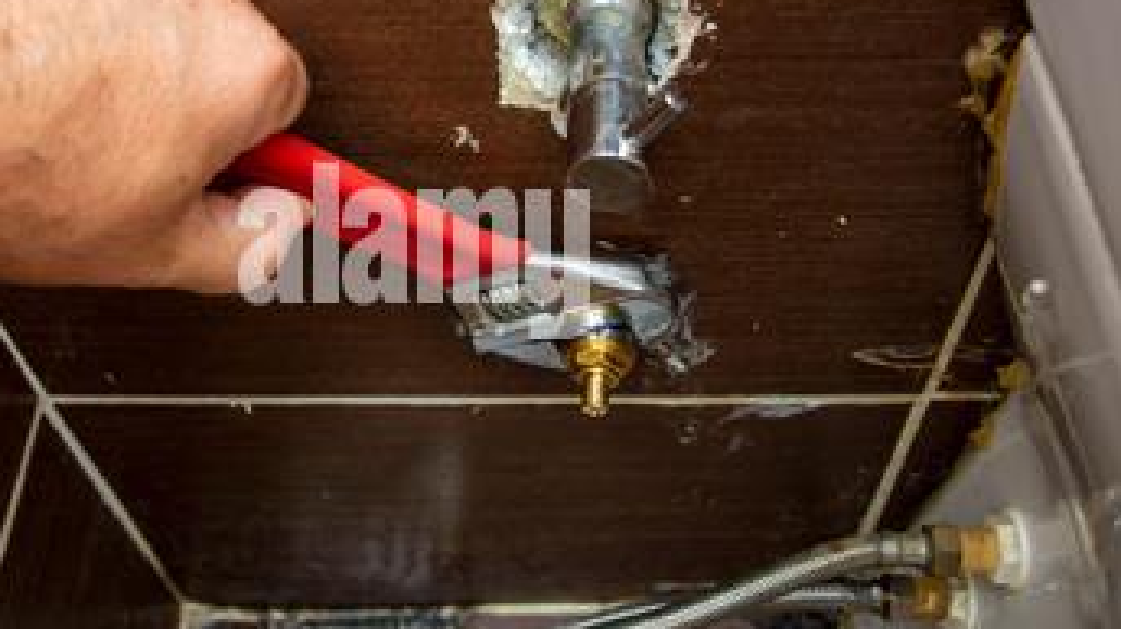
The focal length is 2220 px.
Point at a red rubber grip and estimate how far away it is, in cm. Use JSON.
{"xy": [415, 216], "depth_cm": 62.7}
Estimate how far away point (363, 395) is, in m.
0.776
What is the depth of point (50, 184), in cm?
56.5
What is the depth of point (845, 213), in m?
0.678
